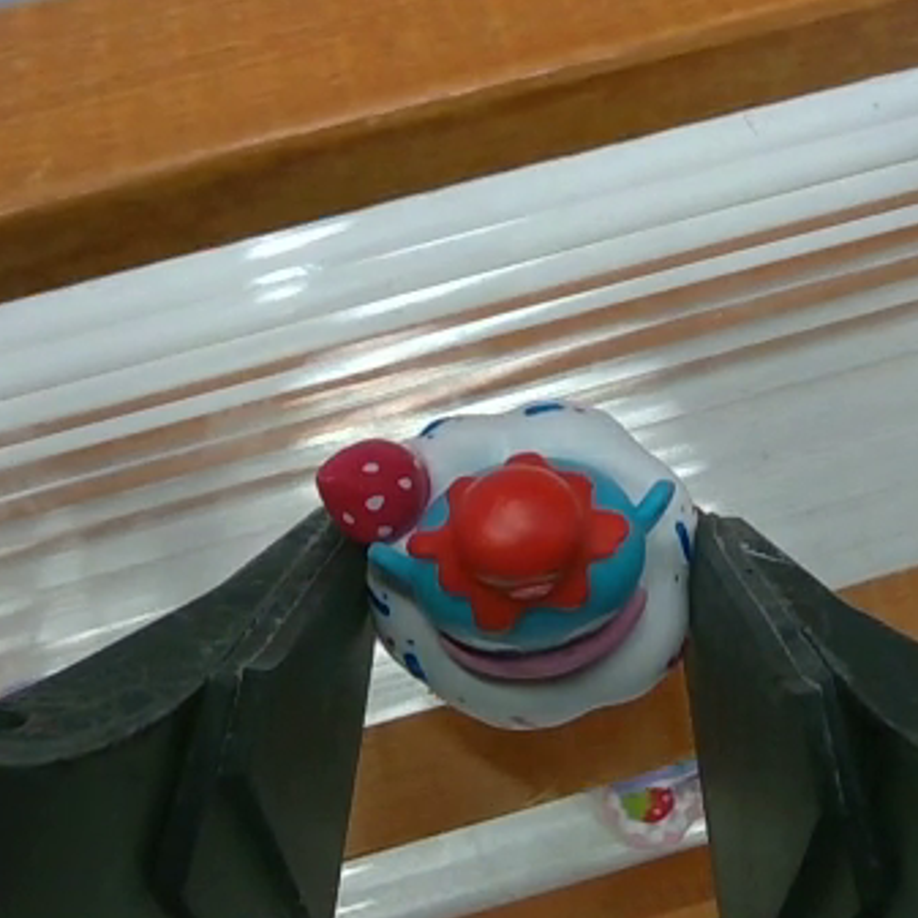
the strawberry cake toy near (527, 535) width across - 4 cm
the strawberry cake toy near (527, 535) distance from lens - 11 cm
